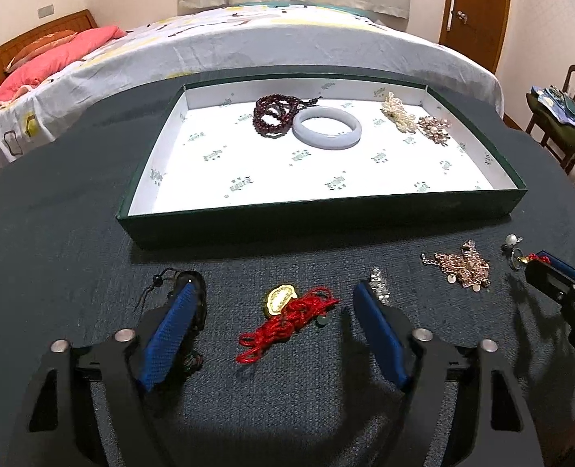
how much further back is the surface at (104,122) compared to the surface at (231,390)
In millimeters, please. by 180 millimetres
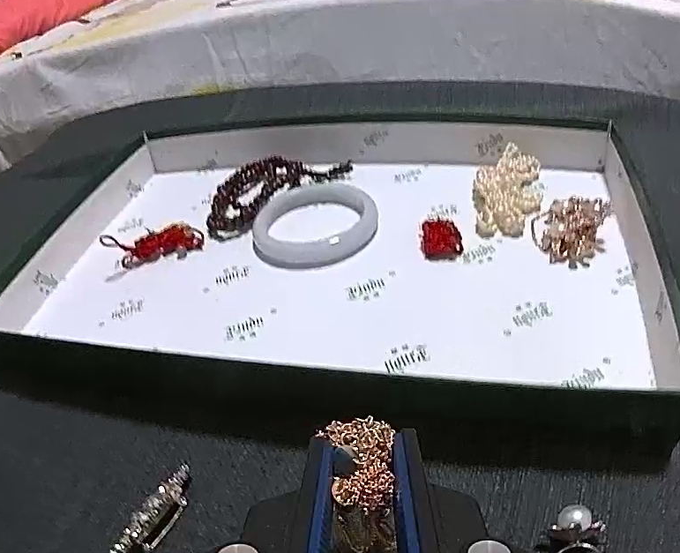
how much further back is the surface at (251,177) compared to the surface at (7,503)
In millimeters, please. by 160 millimetres
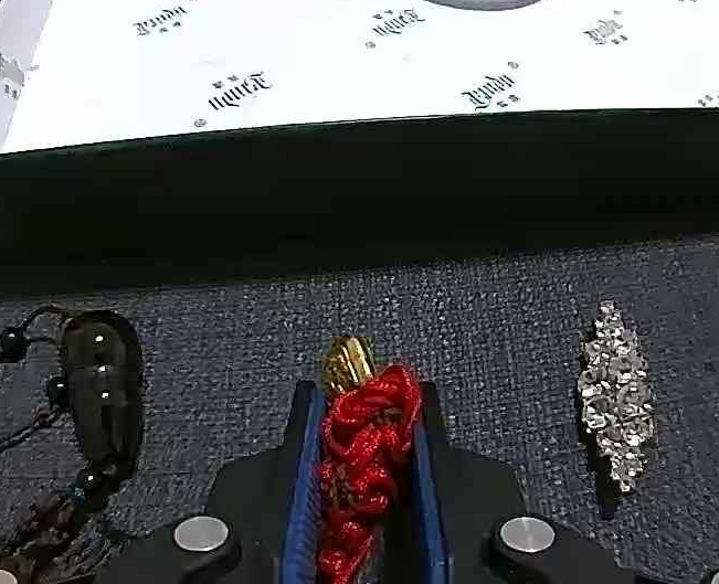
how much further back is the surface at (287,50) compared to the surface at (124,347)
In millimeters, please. by 67 millimetres
